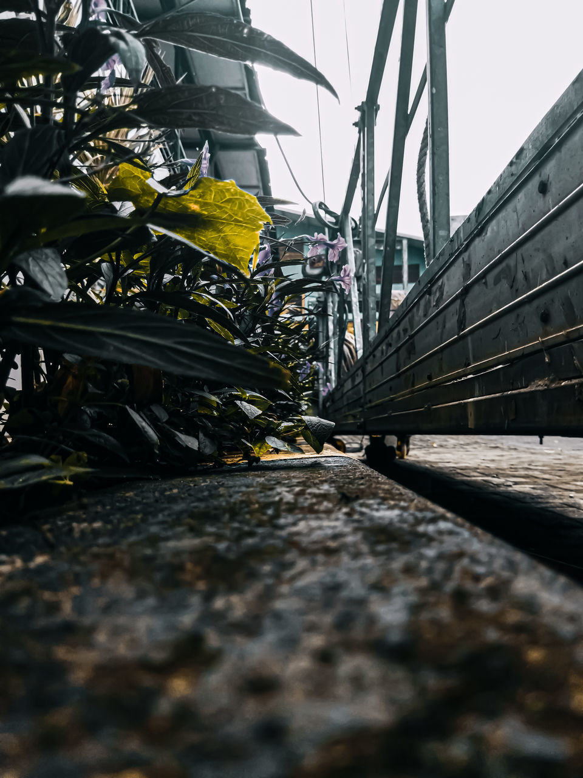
**Question:** In three-dimensional space, how far apart are the metal railing post @ <368, 228> and the spot at <249, 434>?
[A] 177.5 cm [B] 83.2 cm [C] 18.3 cm [D] 39.0 cm
**Answer:** A

**Question:** From the camera, how far is the metal railing post @ <368, 228>?
[A] 400.4 cm [B] 275.1 cm
**Answer:** B

**Question:** How far is the spot at <237, 222> located from the spot at <252, 45>?
[A] 7.7 cm [B] 27.2 cm [C] 14.5 cm [D] 4.1 cm
**Answer:** B

